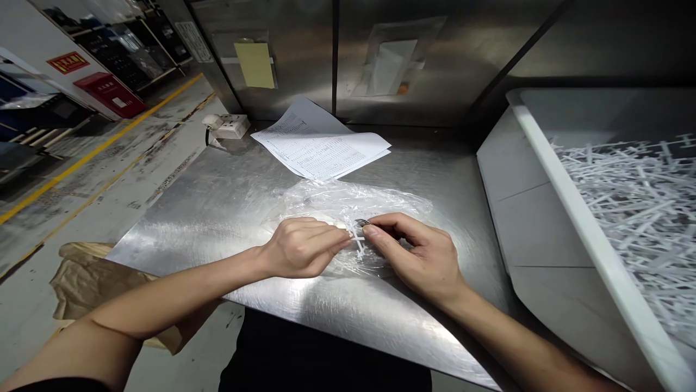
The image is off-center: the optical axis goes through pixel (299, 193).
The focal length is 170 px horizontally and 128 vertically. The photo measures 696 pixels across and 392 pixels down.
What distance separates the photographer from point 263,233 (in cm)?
30.5

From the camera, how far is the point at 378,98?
1.176 ft

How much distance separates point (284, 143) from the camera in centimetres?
41.7

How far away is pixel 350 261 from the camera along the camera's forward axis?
0.853ft

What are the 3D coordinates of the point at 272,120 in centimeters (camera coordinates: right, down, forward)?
(-7.7, -27.9, 48.8)

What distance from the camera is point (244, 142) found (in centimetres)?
46.4

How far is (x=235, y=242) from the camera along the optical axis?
303mm

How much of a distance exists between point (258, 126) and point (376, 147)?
1.086 feet

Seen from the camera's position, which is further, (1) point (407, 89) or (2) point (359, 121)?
(2) point (359, 121)

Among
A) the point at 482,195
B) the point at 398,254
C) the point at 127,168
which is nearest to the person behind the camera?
the point at 398,254

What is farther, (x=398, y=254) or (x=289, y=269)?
(x=289, y=269)

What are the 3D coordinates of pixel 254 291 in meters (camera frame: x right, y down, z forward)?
(-0.067, 0.194, 0.253)

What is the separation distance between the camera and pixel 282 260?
204 millimetres

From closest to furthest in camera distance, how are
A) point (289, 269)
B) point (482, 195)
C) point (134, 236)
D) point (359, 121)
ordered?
1. point (289, 269)
2. point (482, 195)
3. point (134, 236)
4. point (359, 121)

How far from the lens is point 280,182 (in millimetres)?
366

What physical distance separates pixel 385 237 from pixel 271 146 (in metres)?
0.361

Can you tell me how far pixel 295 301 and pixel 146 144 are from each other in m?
2.538

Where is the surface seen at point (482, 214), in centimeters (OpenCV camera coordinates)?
(30.4, 4.6, 28.0)

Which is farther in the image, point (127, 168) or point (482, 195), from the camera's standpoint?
point (127, 168)

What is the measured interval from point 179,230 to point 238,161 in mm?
234

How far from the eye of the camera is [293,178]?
36.7cm

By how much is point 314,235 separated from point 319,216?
11.0 cm

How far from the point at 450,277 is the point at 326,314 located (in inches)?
6.46
